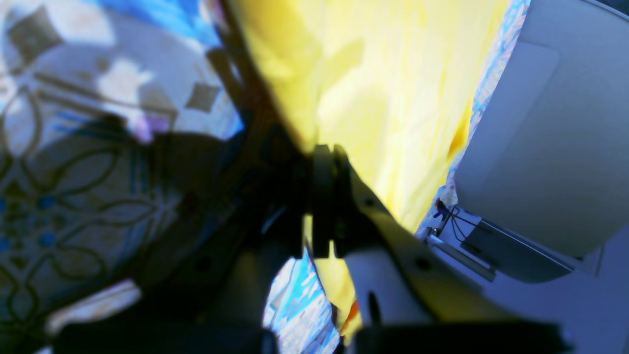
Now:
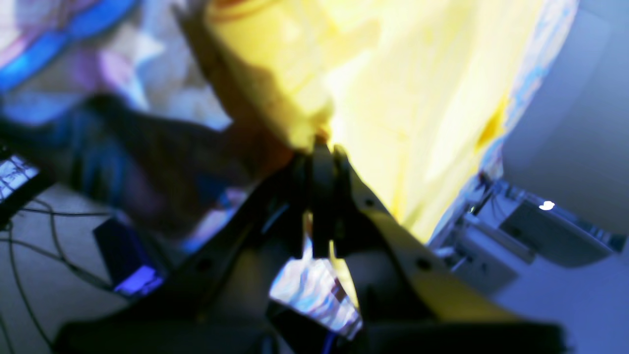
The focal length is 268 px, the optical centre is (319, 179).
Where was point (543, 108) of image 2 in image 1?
[486, 141]
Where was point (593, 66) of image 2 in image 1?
[526, 104]
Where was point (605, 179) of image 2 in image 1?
[549, 205]
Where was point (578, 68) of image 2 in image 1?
[513, 106]
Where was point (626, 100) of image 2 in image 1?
[558, 134]
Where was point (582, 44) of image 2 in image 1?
[515, 85]
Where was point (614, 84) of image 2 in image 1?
[547, 120]
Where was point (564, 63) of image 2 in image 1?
[500, 102]
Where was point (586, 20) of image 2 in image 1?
[516, 64]
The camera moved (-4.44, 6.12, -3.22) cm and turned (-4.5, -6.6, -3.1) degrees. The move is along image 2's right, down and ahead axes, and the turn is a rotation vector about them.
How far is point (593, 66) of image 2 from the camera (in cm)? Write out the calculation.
Match in image 1: (526, 104)
Lens distortion: too large to triangulate
Depth: about 62.4 cm
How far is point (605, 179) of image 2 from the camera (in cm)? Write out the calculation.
Match in image 1: (549, 205)
Lens distortion: too large to triangulate
Depth: about 79.5 cm
